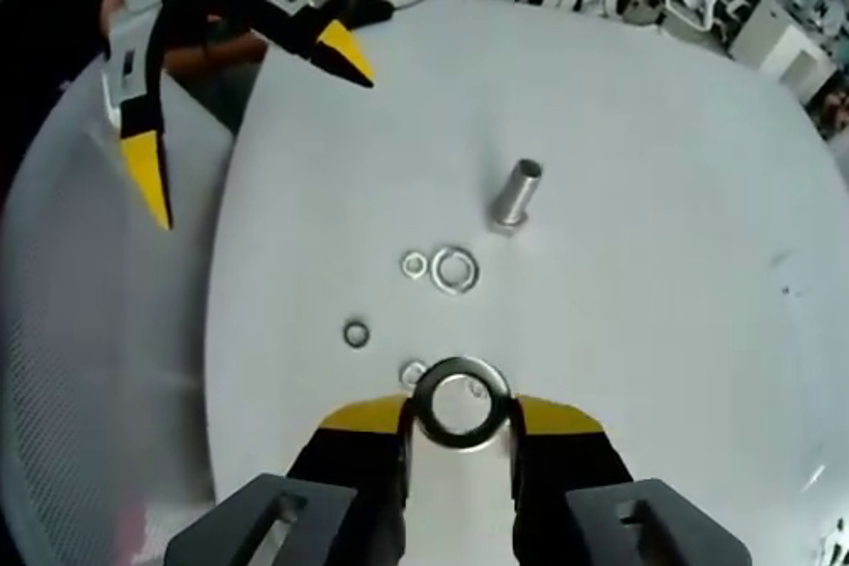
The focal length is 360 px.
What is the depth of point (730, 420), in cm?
21.7
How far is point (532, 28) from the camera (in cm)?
41.8
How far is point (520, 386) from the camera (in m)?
0.224
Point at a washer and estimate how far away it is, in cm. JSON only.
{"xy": [450, 252], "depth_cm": 26.2}
